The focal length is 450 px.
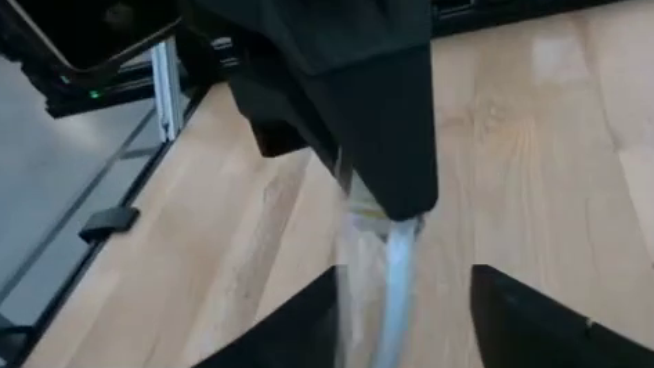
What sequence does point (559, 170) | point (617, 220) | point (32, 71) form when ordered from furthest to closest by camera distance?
point (32, 71) > point (559, 170) > point (617, 220)

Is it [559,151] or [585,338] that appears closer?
[585,338]

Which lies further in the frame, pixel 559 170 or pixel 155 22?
pixel 559 170

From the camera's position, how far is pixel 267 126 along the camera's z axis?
0.593 ft

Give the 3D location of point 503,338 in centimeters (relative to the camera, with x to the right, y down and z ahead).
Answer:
(3.4, 2.9, 8.1)

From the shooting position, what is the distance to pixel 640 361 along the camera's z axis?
5.6cm

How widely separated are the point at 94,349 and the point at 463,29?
43.7 centimetres

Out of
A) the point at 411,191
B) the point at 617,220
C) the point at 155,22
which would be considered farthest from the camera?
the point at 617,220

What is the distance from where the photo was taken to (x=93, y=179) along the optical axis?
6.904ft

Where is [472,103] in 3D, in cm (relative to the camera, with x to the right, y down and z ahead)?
(12.4, -6.9, 37.4)

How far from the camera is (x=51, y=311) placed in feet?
1.226

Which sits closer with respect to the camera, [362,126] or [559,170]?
[362,126]

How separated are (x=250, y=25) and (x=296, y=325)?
0.242 ft

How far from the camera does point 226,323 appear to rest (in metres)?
0.299

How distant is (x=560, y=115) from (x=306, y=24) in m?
0.288

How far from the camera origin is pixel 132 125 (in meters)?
2.402

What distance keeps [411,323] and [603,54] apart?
28.4 cm

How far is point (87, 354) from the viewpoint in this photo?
323 mm

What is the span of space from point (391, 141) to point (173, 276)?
298mm

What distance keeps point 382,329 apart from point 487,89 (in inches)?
13.18

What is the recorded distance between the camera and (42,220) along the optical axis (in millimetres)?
1988

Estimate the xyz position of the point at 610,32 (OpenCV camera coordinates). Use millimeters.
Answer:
(249, -133, 375)

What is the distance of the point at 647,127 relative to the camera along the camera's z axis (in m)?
0.284
